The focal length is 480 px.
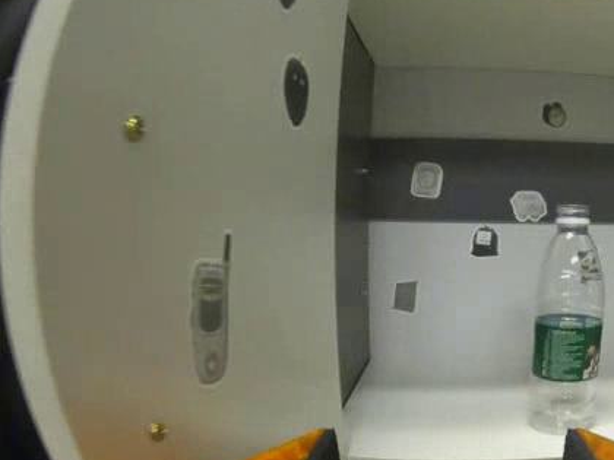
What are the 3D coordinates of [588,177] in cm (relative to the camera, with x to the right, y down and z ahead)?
(36.0, -8.1, 52.2)

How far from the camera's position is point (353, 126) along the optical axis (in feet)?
1.582

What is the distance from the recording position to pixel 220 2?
15.2cm

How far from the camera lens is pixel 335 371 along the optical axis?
1.081ft

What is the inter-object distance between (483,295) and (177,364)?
508 mm

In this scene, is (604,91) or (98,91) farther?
(604,91)

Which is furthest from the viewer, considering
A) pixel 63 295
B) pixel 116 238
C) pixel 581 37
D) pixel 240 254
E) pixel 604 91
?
pixel 604 91

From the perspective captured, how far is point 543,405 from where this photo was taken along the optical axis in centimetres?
34.5

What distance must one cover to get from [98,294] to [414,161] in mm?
533

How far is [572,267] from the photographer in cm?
34.7

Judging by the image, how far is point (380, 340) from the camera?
0.613m

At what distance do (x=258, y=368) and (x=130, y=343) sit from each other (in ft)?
0.305

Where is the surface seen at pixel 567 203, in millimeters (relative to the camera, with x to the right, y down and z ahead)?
(332, -40, 531)

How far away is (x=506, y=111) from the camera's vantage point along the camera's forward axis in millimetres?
555

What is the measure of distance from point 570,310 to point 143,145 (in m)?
0.352

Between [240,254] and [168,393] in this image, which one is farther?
[240,254]

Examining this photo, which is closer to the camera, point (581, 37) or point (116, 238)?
point (116, 238)

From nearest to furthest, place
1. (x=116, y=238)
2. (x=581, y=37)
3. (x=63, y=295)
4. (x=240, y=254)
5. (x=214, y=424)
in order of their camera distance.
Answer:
(x=63, y=295) → (x=116, y=238) → (x=214, y=424) → (x=240, y=254) → (x=581, y=37)

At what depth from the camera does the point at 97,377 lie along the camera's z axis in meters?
0.104

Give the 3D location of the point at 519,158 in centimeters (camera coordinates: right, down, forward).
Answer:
(27.0, -10.8, 55.1)

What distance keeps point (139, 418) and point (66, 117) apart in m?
0.088

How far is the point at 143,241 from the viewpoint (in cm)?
12.8

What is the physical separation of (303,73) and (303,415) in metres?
0.221
